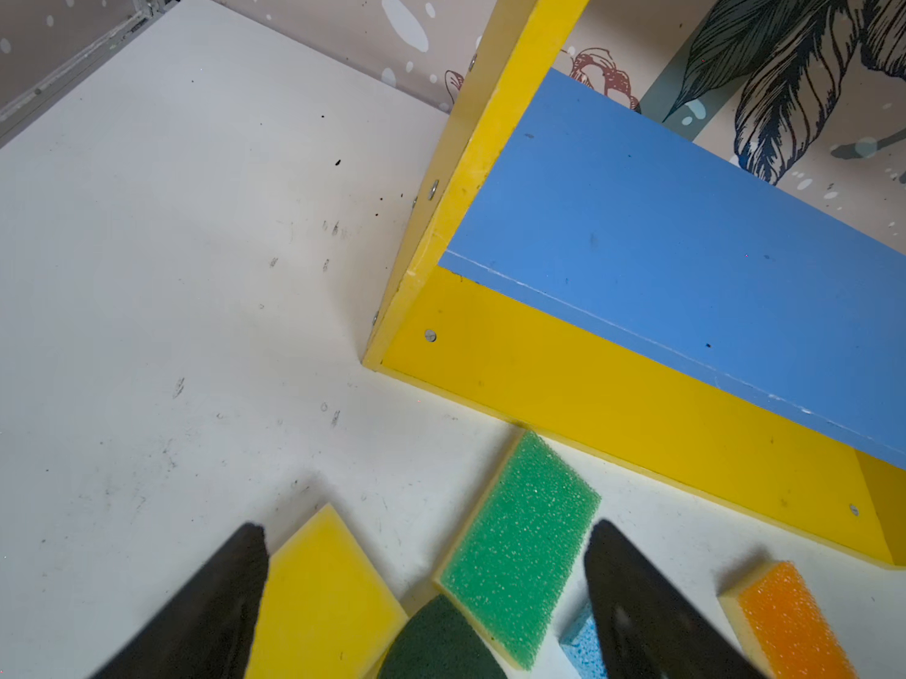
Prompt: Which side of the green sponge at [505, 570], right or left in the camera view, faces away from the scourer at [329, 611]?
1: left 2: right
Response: 2

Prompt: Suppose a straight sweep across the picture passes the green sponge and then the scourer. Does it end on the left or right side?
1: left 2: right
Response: 1

